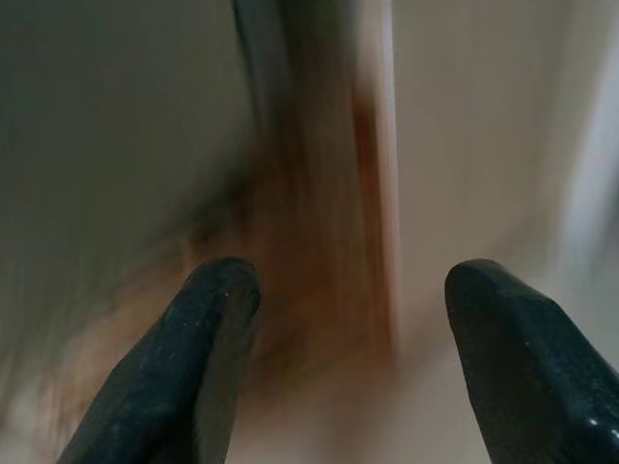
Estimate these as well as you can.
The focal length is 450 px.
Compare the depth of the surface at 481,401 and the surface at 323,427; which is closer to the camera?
surface at 481,401
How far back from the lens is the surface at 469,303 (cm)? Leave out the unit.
8.9
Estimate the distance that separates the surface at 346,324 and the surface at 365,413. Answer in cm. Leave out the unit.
18.9
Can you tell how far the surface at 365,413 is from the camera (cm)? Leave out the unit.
84.0
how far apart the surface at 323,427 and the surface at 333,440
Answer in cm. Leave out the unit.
2.9
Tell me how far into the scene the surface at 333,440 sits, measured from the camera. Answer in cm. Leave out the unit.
82.0
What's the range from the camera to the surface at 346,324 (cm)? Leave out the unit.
79.4
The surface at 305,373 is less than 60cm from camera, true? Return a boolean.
False
